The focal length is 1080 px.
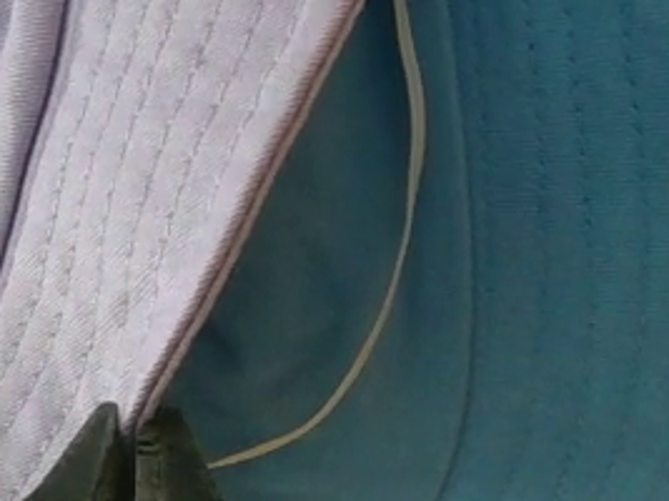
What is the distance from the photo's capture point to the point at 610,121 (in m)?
0.152

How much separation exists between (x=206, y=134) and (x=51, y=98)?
2.8cm

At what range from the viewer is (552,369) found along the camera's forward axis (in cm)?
16.3

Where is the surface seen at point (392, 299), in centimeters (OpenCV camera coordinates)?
(0.8, 0.7, 16.6)

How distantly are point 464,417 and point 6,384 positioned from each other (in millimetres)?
70

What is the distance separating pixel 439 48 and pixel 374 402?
0.056 meters

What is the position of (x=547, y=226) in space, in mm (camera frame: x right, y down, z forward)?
(29, -3, 157)

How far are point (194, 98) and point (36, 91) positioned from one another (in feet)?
0.091

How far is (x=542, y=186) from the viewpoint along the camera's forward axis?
0.513 ft

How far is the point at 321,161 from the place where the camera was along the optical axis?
6.25 inches

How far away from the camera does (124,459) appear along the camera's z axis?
0.385ft

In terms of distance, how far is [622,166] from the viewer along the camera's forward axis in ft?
0.502

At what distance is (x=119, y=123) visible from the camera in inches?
5.82

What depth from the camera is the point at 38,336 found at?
150 millimetres

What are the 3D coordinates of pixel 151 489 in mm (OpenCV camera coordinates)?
(-19, 25, 109)

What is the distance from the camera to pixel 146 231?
14.3cm

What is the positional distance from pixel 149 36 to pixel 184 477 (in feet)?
0.212
